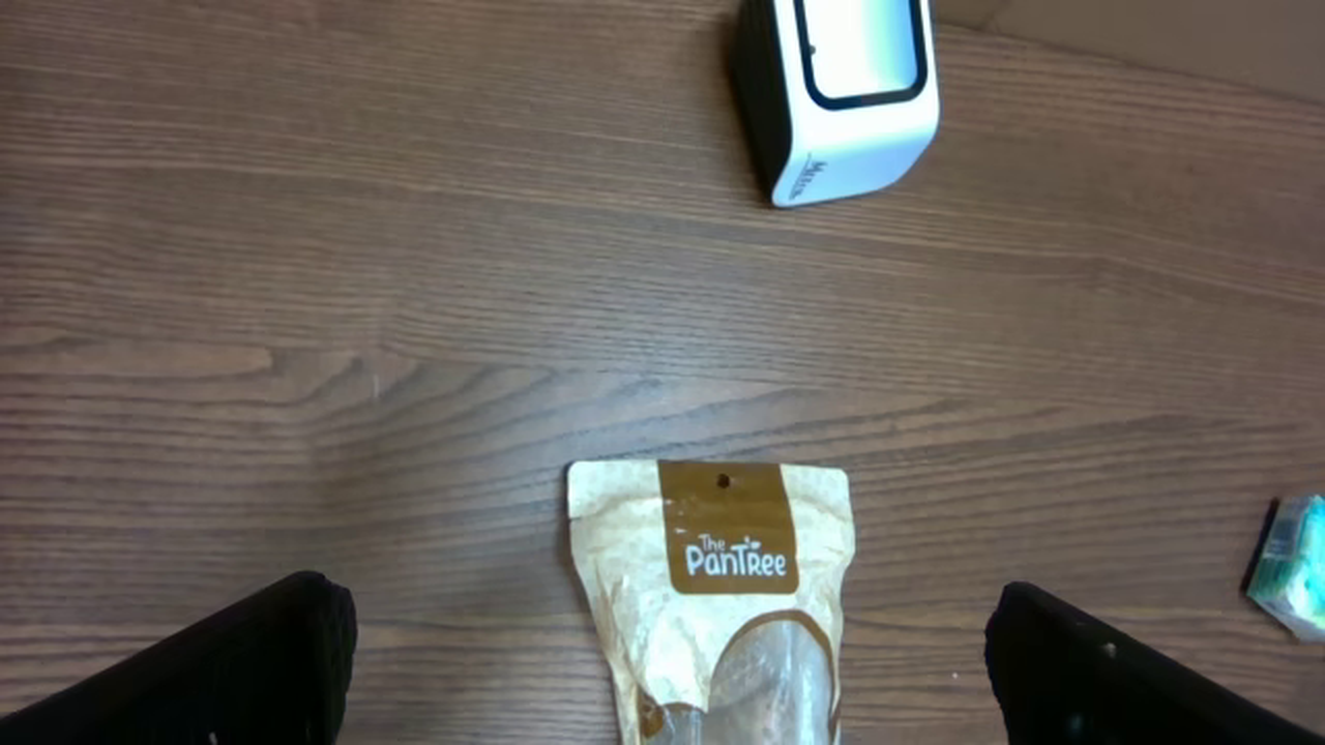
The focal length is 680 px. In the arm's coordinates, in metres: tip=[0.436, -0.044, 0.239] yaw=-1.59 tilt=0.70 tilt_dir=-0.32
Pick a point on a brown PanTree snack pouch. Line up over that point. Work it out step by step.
Brown PanTree snack pouch: pixel (711, 541)
Spot straight below the gripper: (540, 542)
Error right in the picture: about 0.077 m
Error up in the picture: about 0.001 m
Picture right, in the arm's axes = (cos(yaw), sin(yaw)) = (cos(-1.59), sin(-1.59)) = (-0.019, -1.000)
Picture up, in the arm's axes = (-sin(yaw), cos(yaw)) = (1.000, -0.019)
Move = error right * picture right + error up * picture up = 0.077 * (-0.019, -1.000) + 0.001 * (1.000, -0.019) = (0.000, -0.077) m
Target = tip + move = (0.436, -0.044) + (0.000, -0.077) = (0.436, -0.121) m
Distance to move = sqrt(0.000^2 + (-0.077)^2) = 0.077 m
Lined up before the move (within 0.02 m)? 0.077 >= 0.02, so no
